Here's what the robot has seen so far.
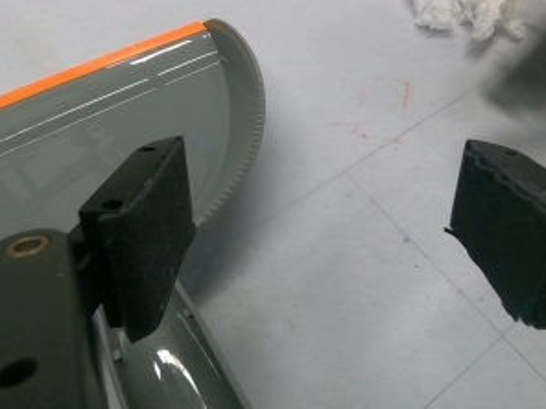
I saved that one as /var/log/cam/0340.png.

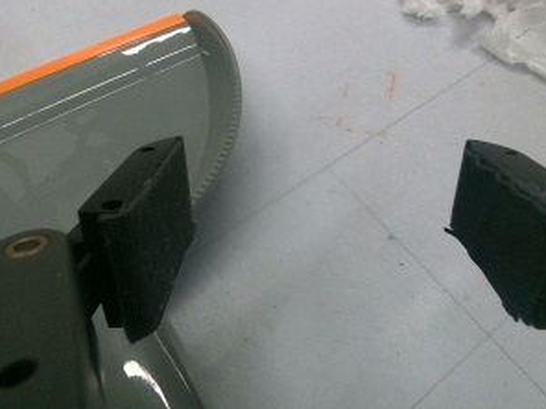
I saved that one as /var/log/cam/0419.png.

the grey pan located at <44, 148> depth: 19.4 centimeters.
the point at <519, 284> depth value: 8.2 centimeters.
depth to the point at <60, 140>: 19.5 centimeters.
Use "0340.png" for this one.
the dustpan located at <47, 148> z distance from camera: 20.1 centimeters.
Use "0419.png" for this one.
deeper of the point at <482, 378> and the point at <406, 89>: The point at <406, 89>.
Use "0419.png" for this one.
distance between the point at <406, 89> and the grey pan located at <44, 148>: 17.7 centimeters.
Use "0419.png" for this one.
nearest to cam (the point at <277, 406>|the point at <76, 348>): The point at <76, 348>.
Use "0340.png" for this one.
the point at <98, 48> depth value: 23.7 centimeters.
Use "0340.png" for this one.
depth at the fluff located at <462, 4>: 24.0 centimeters.
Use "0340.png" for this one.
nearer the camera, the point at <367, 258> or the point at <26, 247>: The point at <26, 247>.
